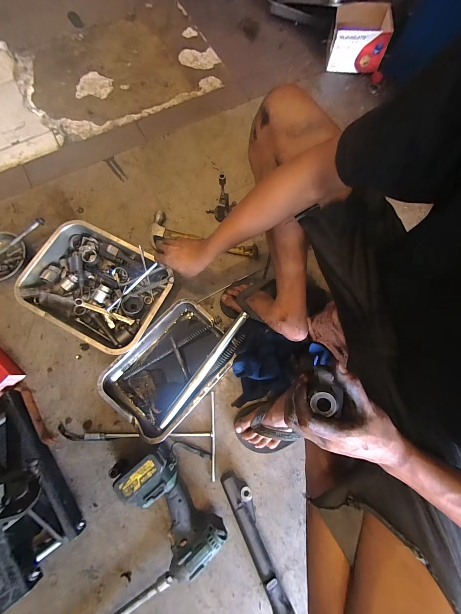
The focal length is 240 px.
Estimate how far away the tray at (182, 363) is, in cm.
59.3
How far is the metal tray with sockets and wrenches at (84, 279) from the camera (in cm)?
63.3
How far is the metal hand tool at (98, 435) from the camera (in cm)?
56.9
